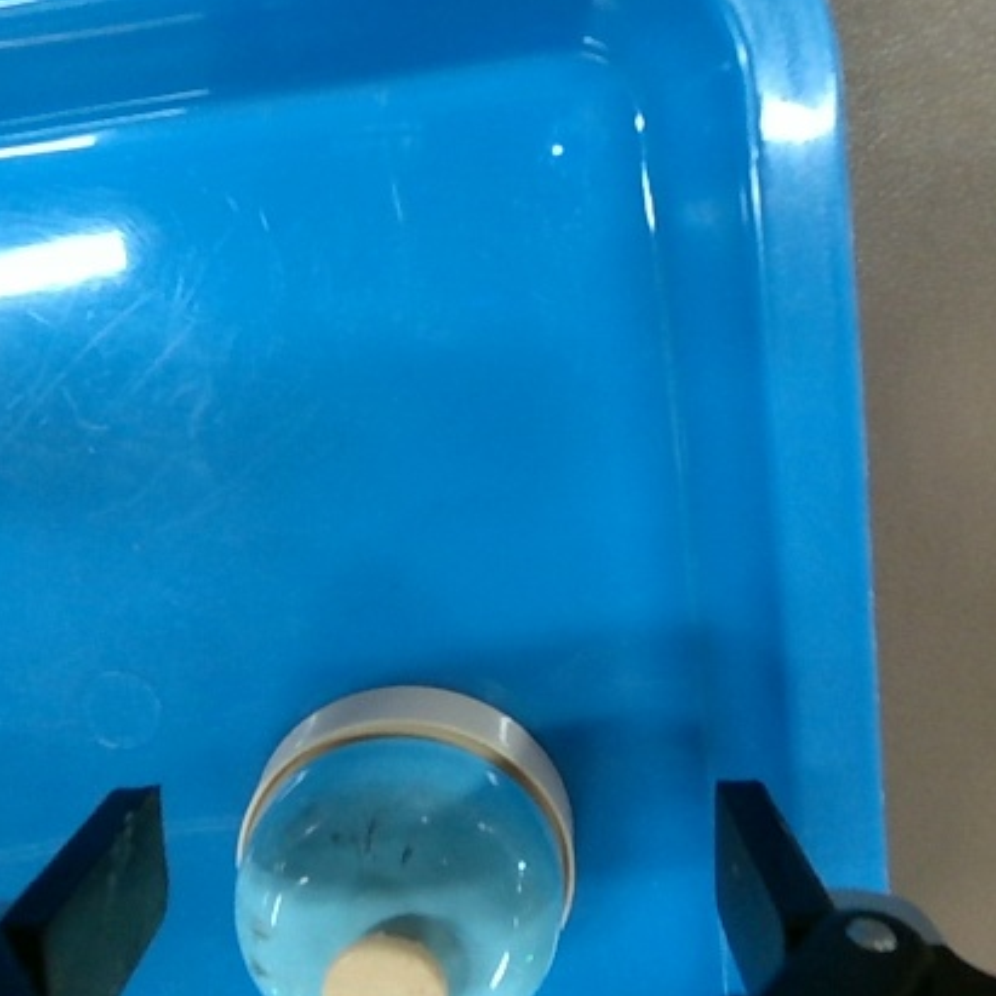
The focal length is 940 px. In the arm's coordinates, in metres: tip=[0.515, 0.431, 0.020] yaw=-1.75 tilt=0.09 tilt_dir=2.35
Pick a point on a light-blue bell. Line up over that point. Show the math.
Light-blue bell: pixel (408, 854)
Spot straight below the gripper: (438, 800)
Offset right in the image: about -0.004 m
Offset up in the image: about -0.002 m
Image right, in the arm's axes = (cos(yaw), sin(yaw)) = (cos(-1.75), sin(-1.75)) = (-0.178, -0.984)
Image up, in the arm's axes = (-sin(yaw), cos(yaw)) = (0.984, -0.178)
Move = offset right * image right + offset up * image up = -0.004 * (-0.178, -0.984) + (-0.002) * (0.984, -0.178) = (-0.001, 0.004) m
Goal = tip + move = (0.515, 0.431) + (-0.001, 0.004) = (0.514, 0.435) m
Distance to move = sqrt((-0.001)^2 + 0.004^2) = 0.004 m
Already lined up (within 0.02 m)? 0.004 < 0.02, so yes
